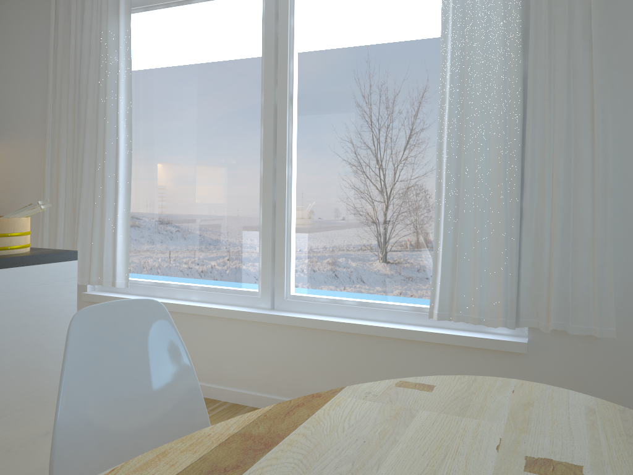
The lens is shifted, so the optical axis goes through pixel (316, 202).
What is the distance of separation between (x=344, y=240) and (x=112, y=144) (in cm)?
162

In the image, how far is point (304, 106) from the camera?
3074mm

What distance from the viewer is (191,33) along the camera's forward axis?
3.39 meters

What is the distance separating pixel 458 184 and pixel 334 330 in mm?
981

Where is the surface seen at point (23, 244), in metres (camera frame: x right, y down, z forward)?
(-1.15, 0.16, 2.14)

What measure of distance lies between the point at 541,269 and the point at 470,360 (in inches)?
22.2

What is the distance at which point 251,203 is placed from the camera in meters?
3.21

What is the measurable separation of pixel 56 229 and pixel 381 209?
2.16 meters

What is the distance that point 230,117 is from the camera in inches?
129

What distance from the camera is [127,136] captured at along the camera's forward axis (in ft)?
11.3

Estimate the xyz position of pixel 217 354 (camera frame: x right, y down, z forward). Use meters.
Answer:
(-0.58, 0.88, 3.20)

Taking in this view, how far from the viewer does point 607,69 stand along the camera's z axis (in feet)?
7.60

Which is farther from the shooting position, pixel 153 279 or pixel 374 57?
pixel 153 279

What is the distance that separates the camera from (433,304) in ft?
8.62

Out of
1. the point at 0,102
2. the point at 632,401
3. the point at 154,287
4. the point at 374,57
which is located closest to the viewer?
the point at 632,401

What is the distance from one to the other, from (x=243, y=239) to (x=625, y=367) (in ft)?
6.65

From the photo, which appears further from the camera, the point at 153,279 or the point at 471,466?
the point at 153,279

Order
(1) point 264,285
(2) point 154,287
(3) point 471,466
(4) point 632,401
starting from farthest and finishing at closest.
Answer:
(2) point 154,287, (1) point 264,285, (4) point 632,401, (3) point 471,466

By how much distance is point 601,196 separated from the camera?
90.9 inches

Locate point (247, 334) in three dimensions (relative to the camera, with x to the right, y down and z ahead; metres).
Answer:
(-0.39, 0.75, 3.12)

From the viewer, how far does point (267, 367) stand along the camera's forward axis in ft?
10.1

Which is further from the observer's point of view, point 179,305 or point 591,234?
point 179,305

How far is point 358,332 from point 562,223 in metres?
1.11
